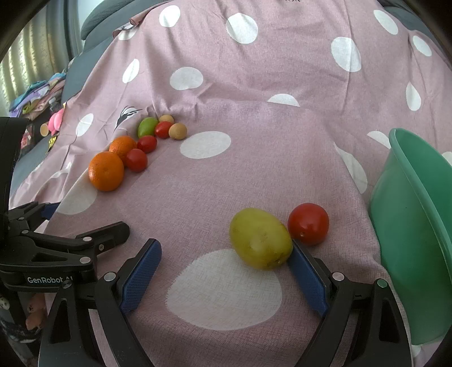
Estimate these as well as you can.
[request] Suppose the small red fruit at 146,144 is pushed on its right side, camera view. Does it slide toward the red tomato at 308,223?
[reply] No.
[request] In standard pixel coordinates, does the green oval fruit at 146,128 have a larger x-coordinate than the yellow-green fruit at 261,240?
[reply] No.
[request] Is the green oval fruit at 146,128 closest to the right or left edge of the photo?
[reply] Left.
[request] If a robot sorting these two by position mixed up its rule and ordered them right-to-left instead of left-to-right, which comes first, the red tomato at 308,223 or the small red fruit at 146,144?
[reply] The red tomato.
